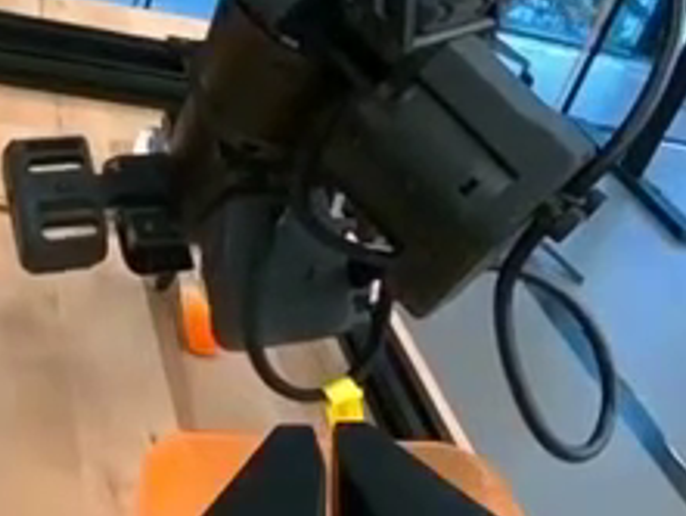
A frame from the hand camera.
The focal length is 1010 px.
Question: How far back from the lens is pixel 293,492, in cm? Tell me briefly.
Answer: Close to 8.3 cm.

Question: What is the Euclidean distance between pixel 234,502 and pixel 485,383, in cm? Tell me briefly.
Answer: My estimate is 210.6 cm.

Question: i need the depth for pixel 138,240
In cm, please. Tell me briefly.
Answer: I'd say 41.6 cm.

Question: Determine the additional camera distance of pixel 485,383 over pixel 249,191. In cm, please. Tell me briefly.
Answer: 178.7 cm, approximately.

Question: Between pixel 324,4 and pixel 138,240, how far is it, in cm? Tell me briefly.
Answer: Around 14.8 cm.

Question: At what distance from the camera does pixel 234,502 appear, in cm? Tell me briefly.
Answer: Its depth is about 8.2 cm.

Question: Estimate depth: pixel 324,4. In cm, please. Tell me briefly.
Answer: Approximately 31.2 cm.

